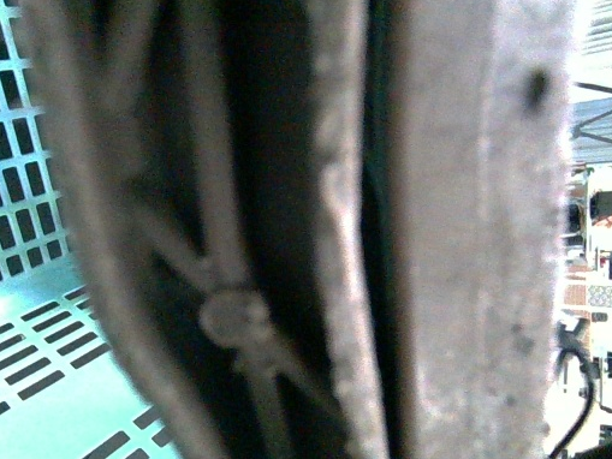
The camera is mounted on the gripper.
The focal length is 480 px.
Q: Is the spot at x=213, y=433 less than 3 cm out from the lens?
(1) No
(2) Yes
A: (1) No
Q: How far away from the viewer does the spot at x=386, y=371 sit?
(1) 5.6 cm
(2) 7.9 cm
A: (1) 5.6 cm
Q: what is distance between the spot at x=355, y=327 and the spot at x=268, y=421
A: 1.6 cm
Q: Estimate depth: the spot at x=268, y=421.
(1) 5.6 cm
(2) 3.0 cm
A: (1) 5.6 cm
